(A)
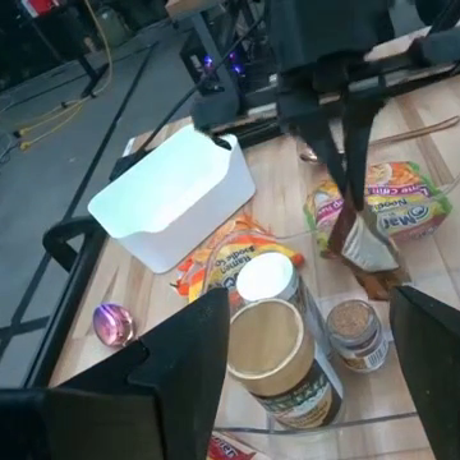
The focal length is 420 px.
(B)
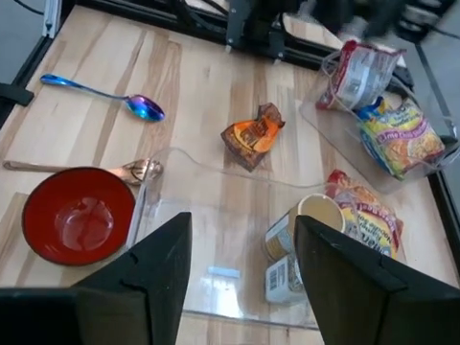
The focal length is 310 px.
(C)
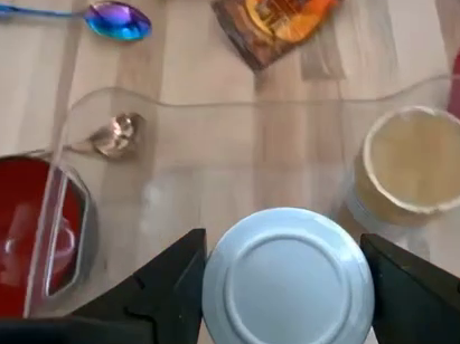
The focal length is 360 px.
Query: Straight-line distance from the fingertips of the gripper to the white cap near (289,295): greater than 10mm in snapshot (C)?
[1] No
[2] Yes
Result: 2
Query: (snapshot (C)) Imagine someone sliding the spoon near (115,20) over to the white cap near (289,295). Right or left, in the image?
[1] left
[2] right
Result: 2
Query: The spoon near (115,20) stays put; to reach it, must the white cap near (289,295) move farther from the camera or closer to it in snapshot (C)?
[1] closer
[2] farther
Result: 2
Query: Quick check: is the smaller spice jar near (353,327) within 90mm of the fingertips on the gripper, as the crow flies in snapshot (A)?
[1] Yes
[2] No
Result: 2
